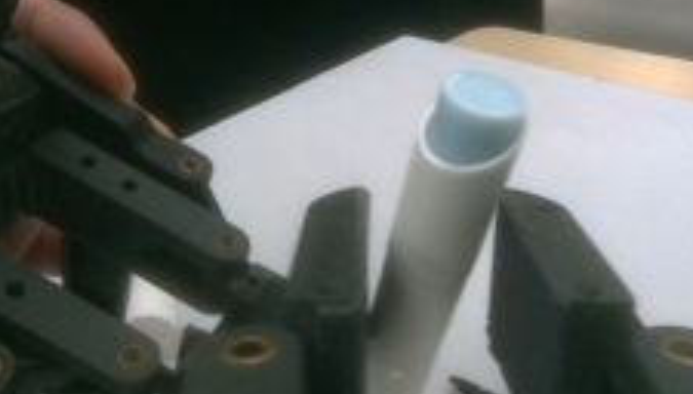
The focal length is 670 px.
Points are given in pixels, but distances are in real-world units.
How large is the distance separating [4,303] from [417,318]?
2.95 inches

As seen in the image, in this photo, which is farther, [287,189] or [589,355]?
[287,189]

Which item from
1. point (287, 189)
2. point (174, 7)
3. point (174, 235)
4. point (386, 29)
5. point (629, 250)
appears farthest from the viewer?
point (386, 29)

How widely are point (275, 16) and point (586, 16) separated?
1636mm

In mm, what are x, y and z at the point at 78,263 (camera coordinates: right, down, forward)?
(-68, 17, 172)

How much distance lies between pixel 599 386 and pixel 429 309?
0.03m

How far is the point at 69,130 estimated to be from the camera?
0.521 ft

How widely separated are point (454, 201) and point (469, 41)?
0.52 metres

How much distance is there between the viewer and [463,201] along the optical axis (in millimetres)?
84

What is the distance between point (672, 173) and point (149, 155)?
0.28 meters

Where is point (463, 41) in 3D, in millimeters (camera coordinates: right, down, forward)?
(102, -135, 578)

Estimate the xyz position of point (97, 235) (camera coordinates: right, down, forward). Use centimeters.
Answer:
(-5.7, 0.9, 15.5)

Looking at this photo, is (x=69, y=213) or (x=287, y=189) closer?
(x=69, y=213)

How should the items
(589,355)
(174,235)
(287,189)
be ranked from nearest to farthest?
(589,355) < (174,235) < (287,189)

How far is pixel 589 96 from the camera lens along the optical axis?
0.42 m

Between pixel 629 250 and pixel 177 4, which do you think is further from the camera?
pixel 177 4

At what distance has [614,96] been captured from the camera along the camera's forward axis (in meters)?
0.41

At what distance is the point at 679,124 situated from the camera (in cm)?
37.0

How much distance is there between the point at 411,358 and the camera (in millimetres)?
102

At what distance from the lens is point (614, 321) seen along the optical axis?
0.07 m

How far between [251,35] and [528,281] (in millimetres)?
1005

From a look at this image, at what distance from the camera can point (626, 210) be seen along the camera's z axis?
0.32 meters

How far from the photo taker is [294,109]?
48.6 centimetres
